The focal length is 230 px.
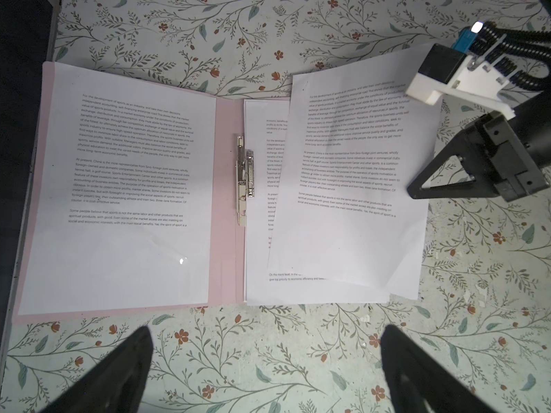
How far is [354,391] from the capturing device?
0.33m

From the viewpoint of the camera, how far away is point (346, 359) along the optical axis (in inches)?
13.22

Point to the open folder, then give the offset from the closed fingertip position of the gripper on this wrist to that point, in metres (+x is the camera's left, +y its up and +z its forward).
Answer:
(225,200), offset (0.074, 0.059, 0.265)

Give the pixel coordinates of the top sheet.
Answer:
(346,232)

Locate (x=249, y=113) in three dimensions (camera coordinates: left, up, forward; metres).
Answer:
(0.044, 0.143, 0.382)

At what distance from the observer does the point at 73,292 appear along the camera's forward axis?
0.27m

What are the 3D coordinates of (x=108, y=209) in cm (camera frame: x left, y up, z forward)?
(22.4, -0.4, 30.1)

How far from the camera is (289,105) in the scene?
395 millimetres

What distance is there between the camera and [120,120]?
0.32 meters

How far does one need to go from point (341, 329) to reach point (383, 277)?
9.3 centimetres

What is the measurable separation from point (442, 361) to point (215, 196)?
40.2 cm

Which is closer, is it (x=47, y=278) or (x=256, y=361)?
(x=47, y=278)

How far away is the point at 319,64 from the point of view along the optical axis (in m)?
0.41

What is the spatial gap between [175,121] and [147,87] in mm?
58

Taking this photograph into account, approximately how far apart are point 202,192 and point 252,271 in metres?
0.13

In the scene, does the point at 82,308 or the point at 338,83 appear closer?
the point at 82,308

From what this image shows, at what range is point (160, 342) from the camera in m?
0.32

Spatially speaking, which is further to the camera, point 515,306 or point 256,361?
point 515,306

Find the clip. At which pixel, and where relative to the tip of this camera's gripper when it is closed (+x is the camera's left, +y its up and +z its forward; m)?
(244,175), offset (0.044, 0.097, 0.267)

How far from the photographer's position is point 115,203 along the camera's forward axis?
0.30 metres
